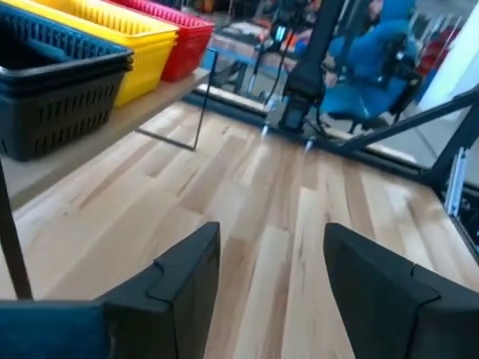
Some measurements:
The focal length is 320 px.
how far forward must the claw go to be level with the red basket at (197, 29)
34.7 cm
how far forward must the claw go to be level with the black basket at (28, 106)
8.1 cm
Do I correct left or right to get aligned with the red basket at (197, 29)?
left
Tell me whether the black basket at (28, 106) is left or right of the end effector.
left
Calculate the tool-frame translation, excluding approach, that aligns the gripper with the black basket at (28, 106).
left 13.1 cm; up 3.5 cm
